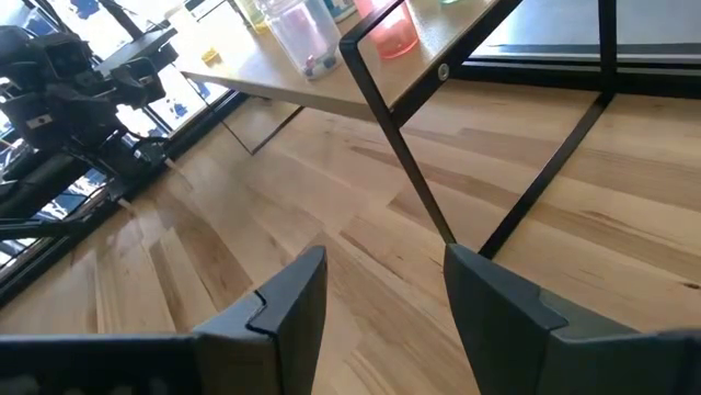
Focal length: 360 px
Estimate the distance that separates the spot at <367, 273> and the spot at <527, 162>. Use inches. Number only.
6.4
Estimate the distance that separates the spot at <362, 330> and the spot at <262, 161>. Use inches. Number only.
12.7
Estimate the distance that separates the spot at <335, 65> and the spot at <210, 196>. Use inches. Number only.
14.6
Tell me the distance from the viewpoint to the spot at <362, 330>. Use inches. Number only.
10.4
What's the camera's distance to the spot at <527, 162>? Use inches. Number only.
11.7
Which is the more distant of the spot at <335, 65> and the spot at <262, 161>?
spot at <262, 161>
Check which of the spot at <287, 235> and the spot at <367, 273> is farther from the camera.
spot at <287, 235>
Please report the distance between the lens and the spot at <210, 196>. Use inches. Number only.
20.1
